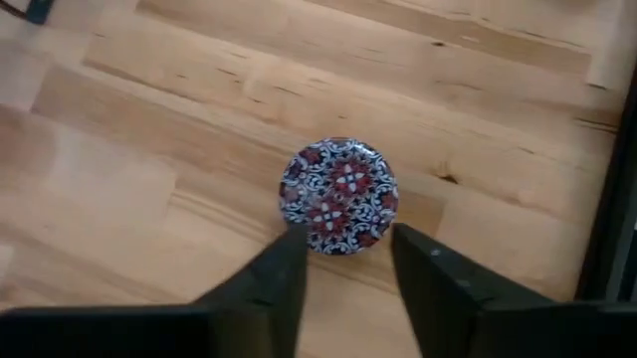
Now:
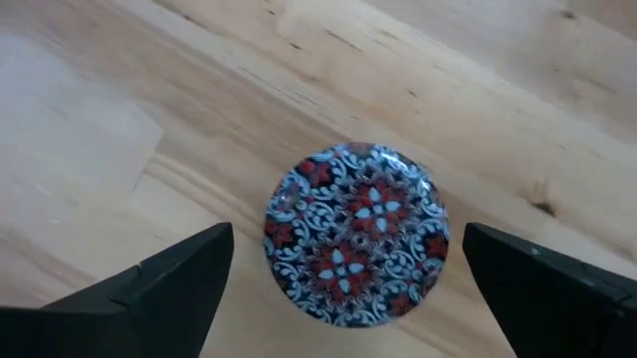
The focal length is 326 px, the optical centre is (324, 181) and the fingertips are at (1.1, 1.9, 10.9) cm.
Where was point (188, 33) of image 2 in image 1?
[184, 105]
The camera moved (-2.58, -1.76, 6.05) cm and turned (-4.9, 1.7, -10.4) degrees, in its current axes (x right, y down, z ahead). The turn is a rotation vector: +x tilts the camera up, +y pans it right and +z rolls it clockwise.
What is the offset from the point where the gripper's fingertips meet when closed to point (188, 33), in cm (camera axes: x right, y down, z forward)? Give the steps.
Same point in image 1: (184, 105)
Lens distortion: small
With the camera's turn undone = (184, 105) rotated by (4.9, -1.7, 10.4) degrees = (188, 48)
Disparity in y = 48 - 33 = 15 px
Pixels from centre = 48 - 181 = -133 px
Depth = (focal length · move down - pixels from centre · move ahead) / disparity = (326 · (-1.76) - (-133) · 6.05) / 15 = (-573.76 - (-804.65)) / 15 = 230.89 / 15 = 15.4 cm
Right of the camera = (x - centre x) · depth / focal length = (188 - 324) · 15.4 / 326 = -6.4 cm
Down from the camera = (y - centre y) · depth / focal length = (33 - 181) · 15.4 / 326 = -7.0 cm
Offset = (right, down, depth) - fingertips = (-6.4, -7.0, 15.4) - (1.1, 1.9, 10.9) = (-7.5, -8.9, 4.5) cm
Between the fingers? no
